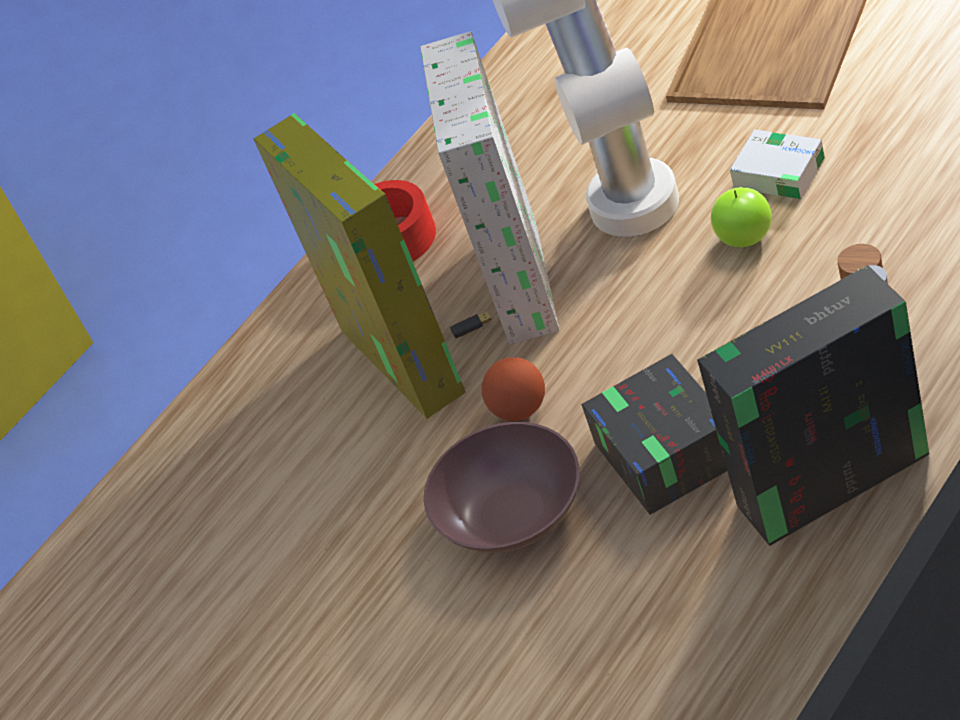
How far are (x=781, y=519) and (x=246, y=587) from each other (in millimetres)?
552

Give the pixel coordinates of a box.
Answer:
[361, 263]

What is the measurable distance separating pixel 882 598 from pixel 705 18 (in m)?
1.213

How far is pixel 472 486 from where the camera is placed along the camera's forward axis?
194.9 centimetres

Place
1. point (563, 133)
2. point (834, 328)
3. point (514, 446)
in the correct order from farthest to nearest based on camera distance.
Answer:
point (563, 133) > point (514, 446) > point (834, 328)

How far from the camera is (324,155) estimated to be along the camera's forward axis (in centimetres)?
191.9

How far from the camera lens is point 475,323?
2114 mm

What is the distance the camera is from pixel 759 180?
2132 mm

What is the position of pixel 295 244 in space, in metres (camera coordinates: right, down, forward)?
(-0.333, -0.208, 3.442)

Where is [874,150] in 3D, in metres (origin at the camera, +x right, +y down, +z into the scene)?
(0.443, -0.235, 2.145)

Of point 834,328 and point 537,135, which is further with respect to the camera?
point 537,135

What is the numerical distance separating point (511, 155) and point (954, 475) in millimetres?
856

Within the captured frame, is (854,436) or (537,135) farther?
(537,135)

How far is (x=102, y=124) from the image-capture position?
152.00 inches

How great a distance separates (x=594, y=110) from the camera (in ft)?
6.671

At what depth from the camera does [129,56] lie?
13.136ft

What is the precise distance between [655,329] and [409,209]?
380mm

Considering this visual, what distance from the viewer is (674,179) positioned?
7.068 feet
